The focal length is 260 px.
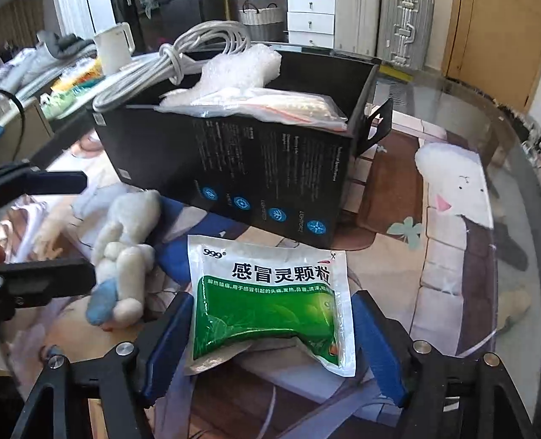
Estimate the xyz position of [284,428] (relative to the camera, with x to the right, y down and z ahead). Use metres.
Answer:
(0.006, 0.090, 0.086)

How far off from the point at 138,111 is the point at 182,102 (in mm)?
32

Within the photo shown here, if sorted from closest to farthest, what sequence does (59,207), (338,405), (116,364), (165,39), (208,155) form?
(116,364) < (338,405) < (208,155) < (59,207) < (165,39)

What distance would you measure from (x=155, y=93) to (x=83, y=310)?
0.186 m

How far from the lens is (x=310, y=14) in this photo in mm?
1404

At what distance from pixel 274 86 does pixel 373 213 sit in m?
0.132

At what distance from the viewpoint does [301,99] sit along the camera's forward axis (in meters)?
0.106

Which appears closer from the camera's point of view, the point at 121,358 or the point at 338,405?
the point at 121,358

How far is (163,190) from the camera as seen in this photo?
0.174 m

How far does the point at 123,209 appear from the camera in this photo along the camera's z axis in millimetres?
144

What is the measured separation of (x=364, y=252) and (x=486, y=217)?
121 mm

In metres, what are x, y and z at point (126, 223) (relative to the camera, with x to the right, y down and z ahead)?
(-0.087, 0.002, 0.140)

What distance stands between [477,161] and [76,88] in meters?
1.282

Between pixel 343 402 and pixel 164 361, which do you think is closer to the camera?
pixel 164 361

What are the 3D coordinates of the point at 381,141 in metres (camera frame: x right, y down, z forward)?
(0.100, -0.072, 0.215)

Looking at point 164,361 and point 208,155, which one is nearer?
point 164,361

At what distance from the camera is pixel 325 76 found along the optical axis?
17.7 cm

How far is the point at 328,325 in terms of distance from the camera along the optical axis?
104 millimetres

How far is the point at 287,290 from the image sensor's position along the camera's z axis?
117 millimetres

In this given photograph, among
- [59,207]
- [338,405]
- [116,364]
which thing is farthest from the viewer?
[59,207]

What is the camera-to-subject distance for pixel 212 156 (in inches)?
4.95

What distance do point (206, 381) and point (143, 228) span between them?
0.317 ft

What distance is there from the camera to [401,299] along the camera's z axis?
122 mm
